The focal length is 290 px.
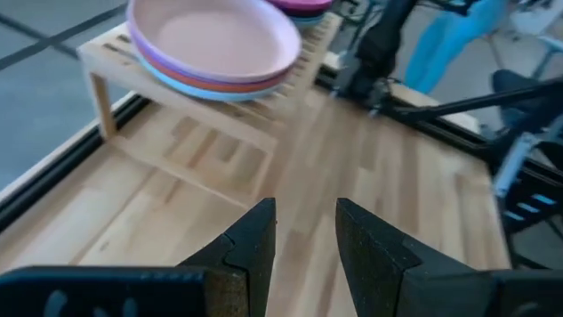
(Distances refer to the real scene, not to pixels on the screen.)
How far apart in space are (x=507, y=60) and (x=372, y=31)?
12.832 ft

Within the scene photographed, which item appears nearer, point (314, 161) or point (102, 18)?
point (314, 161)

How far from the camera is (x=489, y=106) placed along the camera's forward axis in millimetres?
627

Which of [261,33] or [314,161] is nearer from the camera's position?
[261,33]

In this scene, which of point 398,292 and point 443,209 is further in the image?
point 443,209

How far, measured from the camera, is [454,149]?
714 millimetres

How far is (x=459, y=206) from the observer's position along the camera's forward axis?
0.589 metres

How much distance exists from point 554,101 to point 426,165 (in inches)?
10.79

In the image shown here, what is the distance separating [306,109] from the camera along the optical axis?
0.653 meters

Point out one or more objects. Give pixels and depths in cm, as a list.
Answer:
- shelf [109, 64]: 33.2 cm

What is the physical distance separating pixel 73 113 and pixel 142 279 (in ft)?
5.918

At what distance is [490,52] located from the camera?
3588mm

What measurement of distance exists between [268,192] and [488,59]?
4.041m

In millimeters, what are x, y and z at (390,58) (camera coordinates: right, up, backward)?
(241, 222, -635)

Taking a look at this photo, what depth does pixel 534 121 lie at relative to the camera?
61.9 centimetres

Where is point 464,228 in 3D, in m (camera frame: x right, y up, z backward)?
(0.357, -0.136, -0.552)

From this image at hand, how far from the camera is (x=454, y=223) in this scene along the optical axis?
552 millimetres

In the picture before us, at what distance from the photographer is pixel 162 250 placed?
0.378 m
